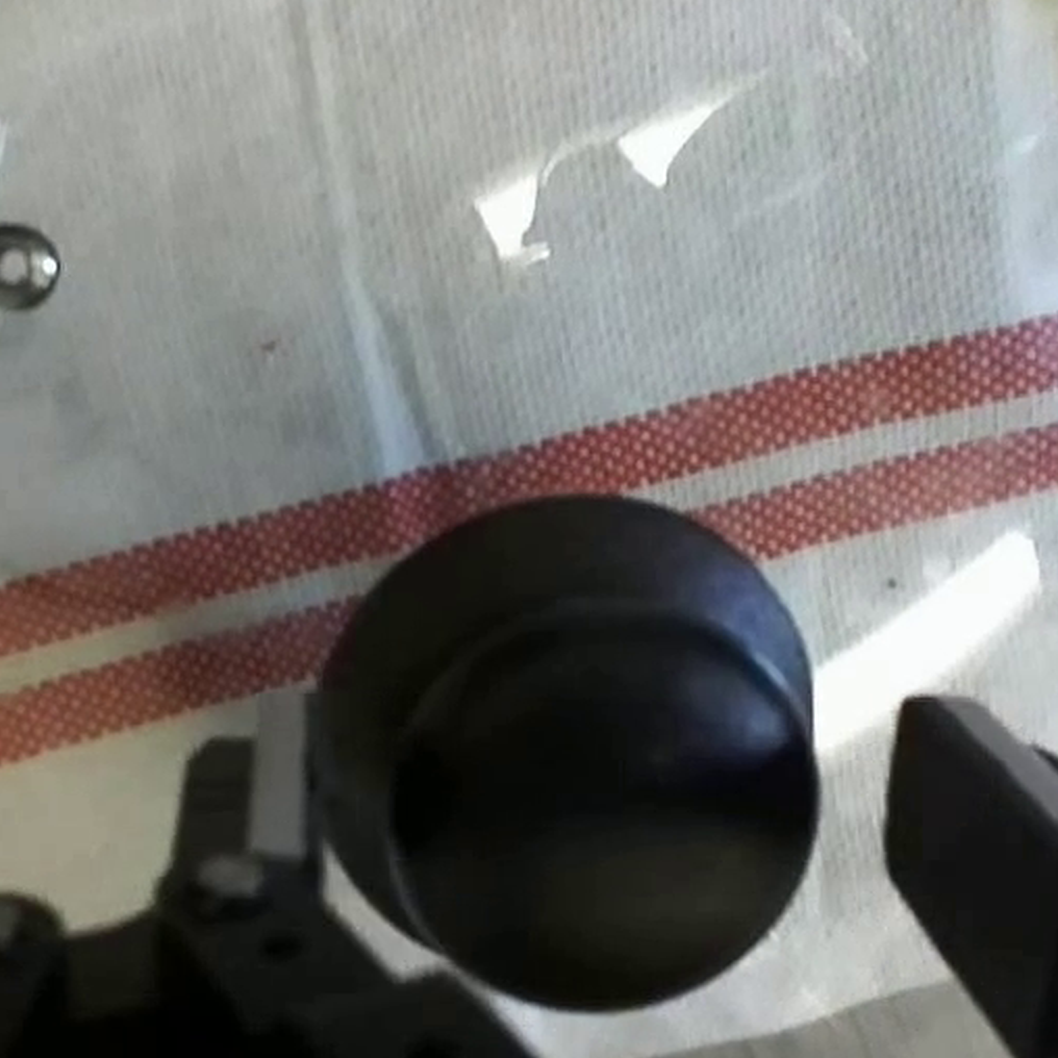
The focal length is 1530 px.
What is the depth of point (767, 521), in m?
0.213
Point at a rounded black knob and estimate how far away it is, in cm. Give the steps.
Pixel: (567, 784)
Edge pixels: (566, 498), (566, 1006)
Span in the image = 1006 - 498 = 508 px
Physical span ≈ 5.7 cm
Depth = focal length × physical span / span in the image = 1530 × 5.7 / 508 = 17.2 cm
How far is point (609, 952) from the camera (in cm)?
16.4
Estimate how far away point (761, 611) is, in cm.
17.6
